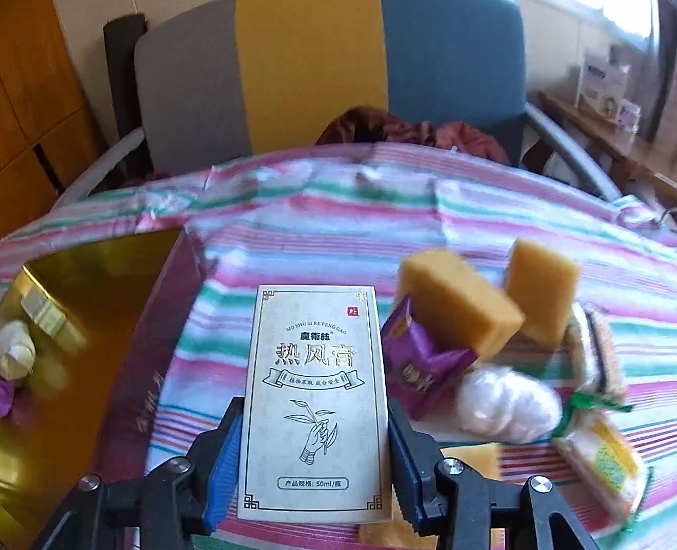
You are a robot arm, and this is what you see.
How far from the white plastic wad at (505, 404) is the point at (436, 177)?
roughly 0.257 m

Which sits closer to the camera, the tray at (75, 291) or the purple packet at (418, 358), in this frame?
the purple packet

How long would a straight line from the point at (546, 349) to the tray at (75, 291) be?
roughly 0.470 m

